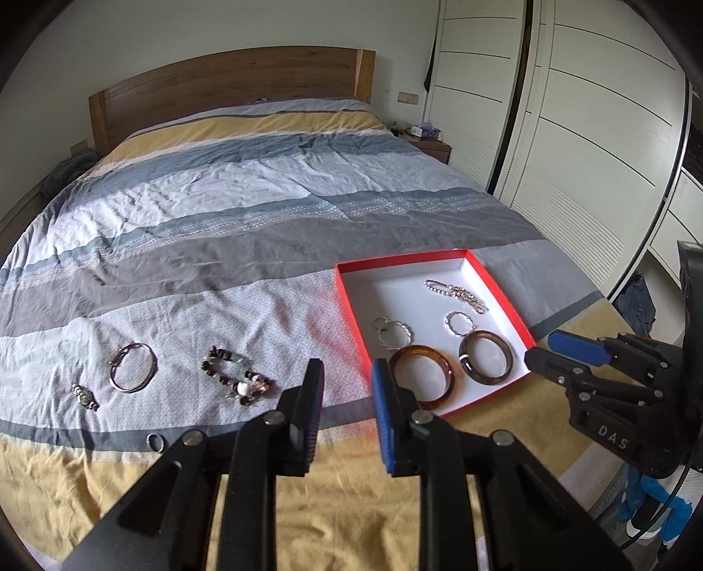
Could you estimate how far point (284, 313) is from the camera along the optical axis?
0.317 meters

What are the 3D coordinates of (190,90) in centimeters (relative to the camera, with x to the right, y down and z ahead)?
(-92.0, -119.4, 102.1)

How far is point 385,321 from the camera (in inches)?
12.58

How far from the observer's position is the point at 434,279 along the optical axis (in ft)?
1.233

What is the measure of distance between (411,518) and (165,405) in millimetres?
261

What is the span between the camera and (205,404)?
0.227 meters

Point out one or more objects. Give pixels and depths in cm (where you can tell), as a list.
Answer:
- bed (273,211): 49.7 cm
- beaded bracelet (234,377)

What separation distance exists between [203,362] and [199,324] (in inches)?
2.33

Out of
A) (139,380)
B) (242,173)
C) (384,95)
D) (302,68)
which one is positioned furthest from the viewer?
(384,95)

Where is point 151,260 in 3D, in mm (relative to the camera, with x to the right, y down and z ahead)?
(-334, -60, 368)

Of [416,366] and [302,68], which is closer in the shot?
[416,366]

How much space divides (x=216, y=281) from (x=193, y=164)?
0.635m

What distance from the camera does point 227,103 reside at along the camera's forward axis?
1178 millimetres

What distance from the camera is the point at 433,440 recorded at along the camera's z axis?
67 millimetres

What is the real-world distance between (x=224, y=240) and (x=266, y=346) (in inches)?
9.25

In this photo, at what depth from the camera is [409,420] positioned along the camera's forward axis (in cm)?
7.8

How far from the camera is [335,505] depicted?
177 mm

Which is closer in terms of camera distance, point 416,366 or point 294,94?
point 416,366
